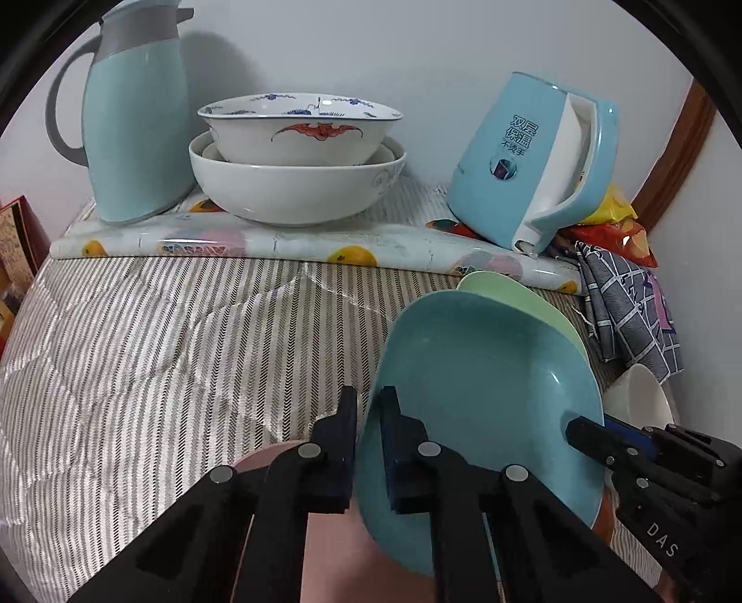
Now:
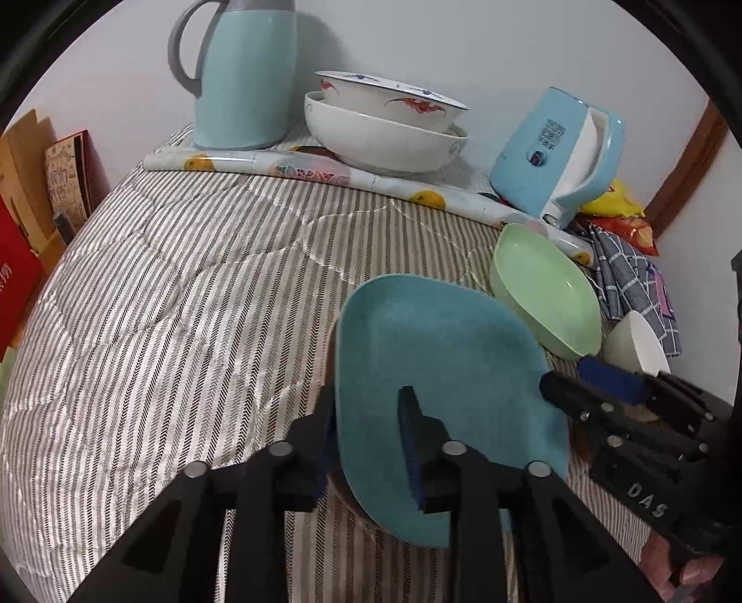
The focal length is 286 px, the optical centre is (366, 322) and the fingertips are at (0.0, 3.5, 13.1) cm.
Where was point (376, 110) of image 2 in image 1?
[264, 149]
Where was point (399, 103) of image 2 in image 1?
[290, 133]
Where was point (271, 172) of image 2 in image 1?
[161, 253]
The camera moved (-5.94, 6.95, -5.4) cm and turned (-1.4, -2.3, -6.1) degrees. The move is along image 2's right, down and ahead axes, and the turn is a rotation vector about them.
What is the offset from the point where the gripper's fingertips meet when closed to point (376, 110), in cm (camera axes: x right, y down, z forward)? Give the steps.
Same point in image 1: (264, 149)
Lens distortion: too large to triangulate
Depth by eye ≈ 20.9 cm
Right of the camera ≈ 0.9 cm
Down from the camera ≈ -19.5 cm
Offset = (right, down, depth) − fingertips = (0.9, -19.5, 20.9) − (0.0, 3.5, 13.1) = (0.9, -23.0, 7.8) cm
Would closing now pinch that exact spot? no
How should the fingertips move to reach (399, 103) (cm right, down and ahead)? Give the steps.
Same point in image 1: (290, 133)
Lens distortion: too large to triangulate
Depth by eye ≈ 20.1 cm
Right of the camera ≈ 3.0 cm
Down from the camera ≈ -19.8 cm
Offset = (right, down, depth) − fingertips = (3.0, -19.8, 20.1) − (0.0, 3.5, 13.1) = (3.0, -23.3, 7.0) cm
Would closing now pinch that exact spot? no
